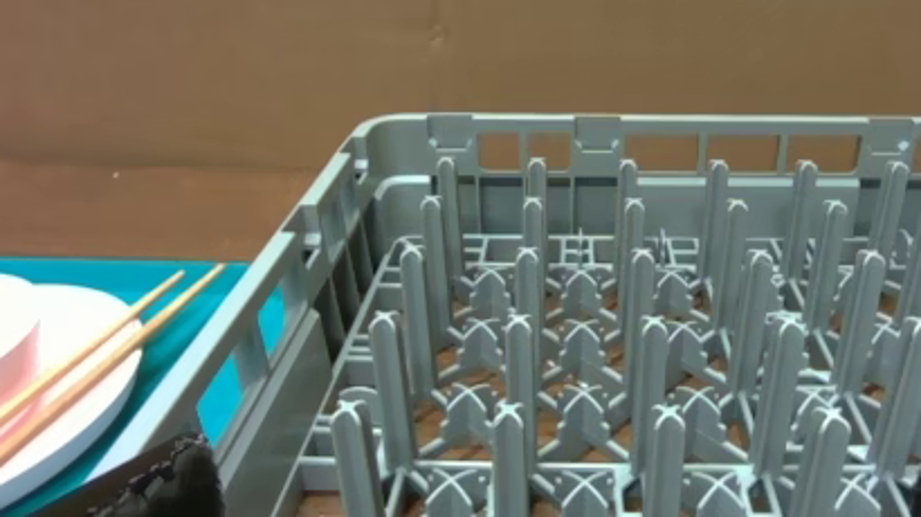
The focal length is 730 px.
**To bring the dish rack seen at (688, 288) to the round pale pink plate seen at (79, 311), should the robot move it toward the left or the right side of the image?**
Left

**In the direction the gripper is pointing, would moving 4.8in take the fingertips beyond the round pale pink plate seen at (79, 311)?**
No

